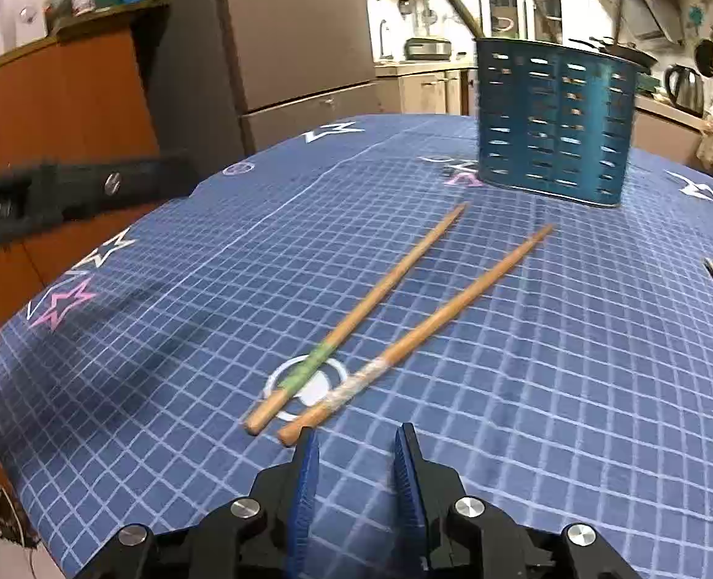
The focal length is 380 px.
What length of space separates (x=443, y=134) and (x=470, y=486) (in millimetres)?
510

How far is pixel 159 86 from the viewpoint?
808 millimetres

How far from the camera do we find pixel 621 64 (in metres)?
0.206

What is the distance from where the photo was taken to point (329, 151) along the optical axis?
471mm

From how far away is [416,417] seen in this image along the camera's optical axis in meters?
0.134

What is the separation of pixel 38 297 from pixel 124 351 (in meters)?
0.196

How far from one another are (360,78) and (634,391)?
1.122 metres

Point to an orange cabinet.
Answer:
(50,103)

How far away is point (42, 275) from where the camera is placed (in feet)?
1.944

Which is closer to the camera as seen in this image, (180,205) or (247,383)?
(247,383)

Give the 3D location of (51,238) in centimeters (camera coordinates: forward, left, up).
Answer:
(60.0, 63.5, 13.2)

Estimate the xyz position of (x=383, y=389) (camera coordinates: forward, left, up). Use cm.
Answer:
(14.8, -1.1, -4.0)

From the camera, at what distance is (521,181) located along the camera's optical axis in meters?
0.312

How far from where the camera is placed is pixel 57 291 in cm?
26.9

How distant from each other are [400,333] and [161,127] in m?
1.029

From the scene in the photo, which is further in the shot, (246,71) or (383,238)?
(246,71)

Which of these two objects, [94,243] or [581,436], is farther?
[94,243]

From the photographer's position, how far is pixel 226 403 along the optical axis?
14.9 centimetres
